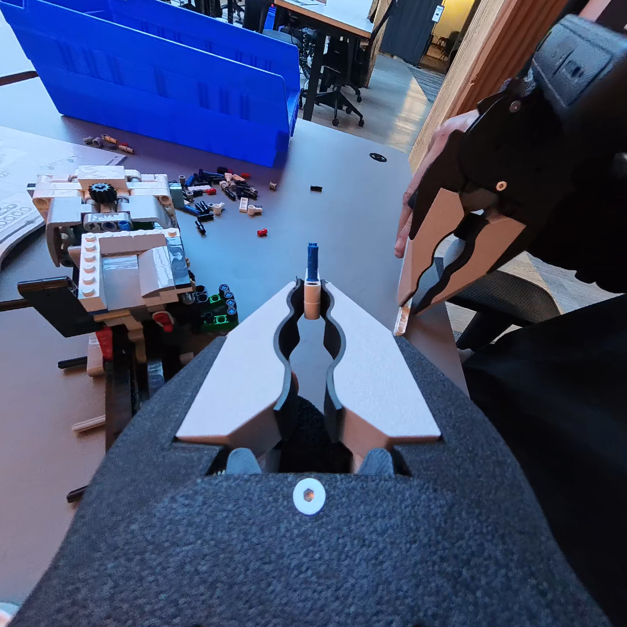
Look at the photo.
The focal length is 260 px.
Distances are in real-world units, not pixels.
**Question:** Can you estimate how far the spot at pixel (350, 216) is from the spot at pixel (209, 340)? Tell me briefly.
**Answer:** Roughly 0.243 meters in a straight line.

**Question:** If I drew a straight line from the spot at pixel (144, 201) to the spot at pixel (540, 489), how long would it be? Tell me briefly.
**Answer:** Just about 0.348 meters.

**Question:** What depth does the camera see the spot at pixel (268, 586) at? Answer in a sentence.
**Answer:** The spot at pixel (268, 586) sits about 0.040 meters away.

**Question:** How far into the scene is the spot at pixel (540, 489), counting from the camera? Tell me briefly.
**Answer:** Depth: 0.199 meters.

**Question:** Find the depth of the spot at pixel (384, 134). Tell me briefly.
**Answer:** Roughly 2.961 meters from the viewpoint.

